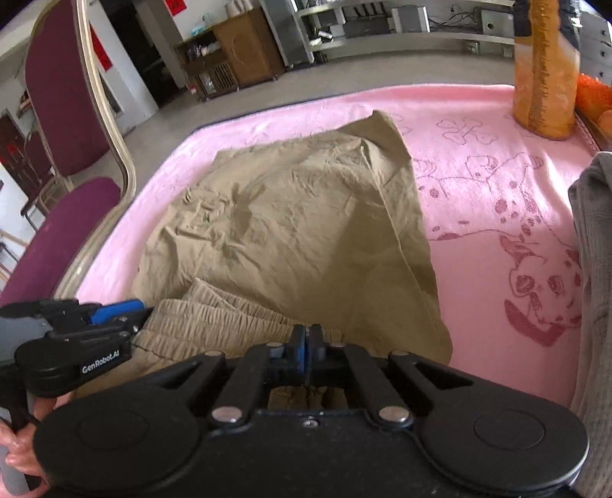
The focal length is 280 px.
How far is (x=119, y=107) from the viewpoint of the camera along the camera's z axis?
2.430m

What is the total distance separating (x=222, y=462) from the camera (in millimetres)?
41

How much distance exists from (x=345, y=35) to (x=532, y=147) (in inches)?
78.25

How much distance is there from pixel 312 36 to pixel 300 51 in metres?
0.149

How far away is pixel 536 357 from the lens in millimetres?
127

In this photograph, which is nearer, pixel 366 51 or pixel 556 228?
pixel 556 228

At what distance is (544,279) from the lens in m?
0.151

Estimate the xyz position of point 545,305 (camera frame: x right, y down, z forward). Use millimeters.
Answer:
(154, 26, 142)

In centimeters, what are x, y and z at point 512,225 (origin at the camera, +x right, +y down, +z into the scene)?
(15.6, -3.2, 18.3)

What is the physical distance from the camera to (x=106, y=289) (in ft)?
0.817

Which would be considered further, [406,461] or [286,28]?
[286,28]

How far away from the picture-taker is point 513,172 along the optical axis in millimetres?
210

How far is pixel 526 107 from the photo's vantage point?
0.720 ft

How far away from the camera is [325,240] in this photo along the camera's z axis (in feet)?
0.559

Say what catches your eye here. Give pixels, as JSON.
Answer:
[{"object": "grey garment", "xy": [597, 268]}, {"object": "orange bottle", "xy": [543, 72]}, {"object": "waistband", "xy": [230, 321]}]

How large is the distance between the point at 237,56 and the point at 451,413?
90.87 inches

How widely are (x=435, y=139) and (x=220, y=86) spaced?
2261 millimetres

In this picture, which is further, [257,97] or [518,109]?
[257,97]
